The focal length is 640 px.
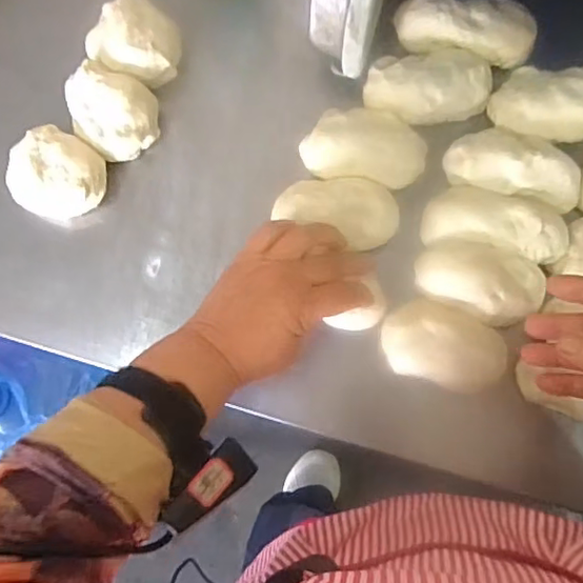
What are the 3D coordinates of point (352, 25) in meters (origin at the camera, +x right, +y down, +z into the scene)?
(0.043, -0.189, 0.470)

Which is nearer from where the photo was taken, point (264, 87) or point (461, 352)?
point (461, 352)

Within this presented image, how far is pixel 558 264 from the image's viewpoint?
1.530 ft

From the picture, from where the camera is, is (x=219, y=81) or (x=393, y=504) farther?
(x=219, y=81)

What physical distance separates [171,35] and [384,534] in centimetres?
41.8

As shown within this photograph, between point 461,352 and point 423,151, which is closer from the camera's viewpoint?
point 461,352

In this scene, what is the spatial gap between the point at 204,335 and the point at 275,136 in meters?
0.198

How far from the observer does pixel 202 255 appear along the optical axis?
51.7 centimetres

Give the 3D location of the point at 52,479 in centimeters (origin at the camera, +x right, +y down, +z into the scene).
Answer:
(-12.3, 9.7, 32.2)

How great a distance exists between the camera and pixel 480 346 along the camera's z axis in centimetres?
45.3

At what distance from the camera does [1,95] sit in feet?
1.873

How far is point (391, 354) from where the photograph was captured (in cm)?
46.4

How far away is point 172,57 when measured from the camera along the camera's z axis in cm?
53.5

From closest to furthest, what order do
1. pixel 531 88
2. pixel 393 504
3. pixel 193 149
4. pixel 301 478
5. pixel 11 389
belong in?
pixel 393 504 → pixel 531 88 → pixel 193 149 → pixel 11 389 → pixel 301 478

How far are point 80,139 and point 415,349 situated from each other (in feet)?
1.014

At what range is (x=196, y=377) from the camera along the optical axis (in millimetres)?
397

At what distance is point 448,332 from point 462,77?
0.195 meters

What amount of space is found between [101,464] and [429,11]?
40.7cm

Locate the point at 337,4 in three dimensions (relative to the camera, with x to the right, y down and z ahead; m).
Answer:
(0.032, -0.200, 0.464)

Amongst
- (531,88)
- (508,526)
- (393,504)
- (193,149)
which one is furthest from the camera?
(193,149)

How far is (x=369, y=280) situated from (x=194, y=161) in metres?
0.179

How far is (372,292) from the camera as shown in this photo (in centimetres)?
47.3

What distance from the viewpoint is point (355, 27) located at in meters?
0.471
